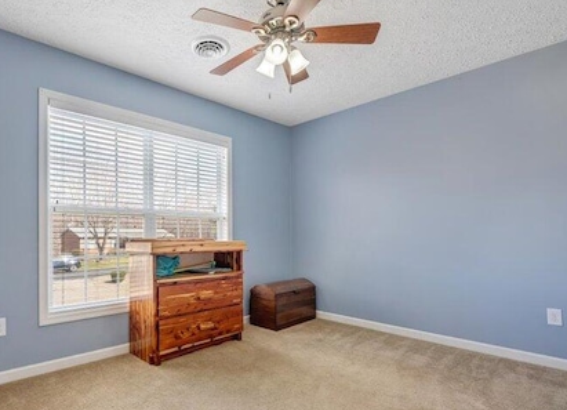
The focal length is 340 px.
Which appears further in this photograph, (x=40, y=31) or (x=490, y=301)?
(x=490, y=301)

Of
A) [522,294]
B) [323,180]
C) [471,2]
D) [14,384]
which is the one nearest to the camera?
[14,384]

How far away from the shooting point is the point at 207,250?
3.13m

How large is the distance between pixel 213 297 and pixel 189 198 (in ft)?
3.63

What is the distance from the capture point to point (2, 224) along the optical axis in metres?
2.14

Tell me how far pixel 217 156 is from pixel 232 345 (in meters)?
2.06

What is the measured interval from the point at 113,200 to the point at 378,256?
112 inches

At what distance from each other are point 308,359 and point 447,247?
5.76 feet

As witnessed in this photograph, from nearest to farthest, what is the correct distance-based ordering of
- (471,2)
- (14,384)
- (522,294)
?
1. (14,384)
2. (471,2)
3. (522,294)

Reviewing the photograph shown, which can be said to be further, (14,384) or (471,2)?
(471,2)

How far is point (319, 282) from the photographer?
14.5 feet

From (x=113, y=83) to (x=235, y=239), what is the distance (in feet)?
6.54

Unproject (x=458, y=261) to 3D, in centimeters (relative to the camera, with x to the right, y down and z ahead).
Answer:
(159, 56, 352)

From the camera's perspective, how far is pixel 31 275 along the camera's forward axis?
2.24m

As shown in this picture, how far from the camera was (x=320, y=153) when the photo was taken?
4.60m

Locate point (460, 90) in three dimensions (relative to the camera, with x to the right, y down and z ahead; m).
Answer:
(1.57, -1.02, 3.64)

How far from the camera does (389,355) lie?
308cm

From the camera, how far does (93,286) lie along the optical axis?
2.63m

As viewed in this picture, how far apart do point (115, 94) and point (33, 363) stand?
2299 mm

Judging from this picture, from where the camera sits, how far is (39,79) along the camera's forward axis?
246 centimetres

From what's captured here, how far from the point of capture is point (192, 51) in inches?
110

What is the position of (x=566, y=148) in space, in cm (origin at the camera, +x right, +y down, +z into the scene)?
(211, -40, 312)

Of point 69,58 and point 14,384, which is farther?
point 69,58
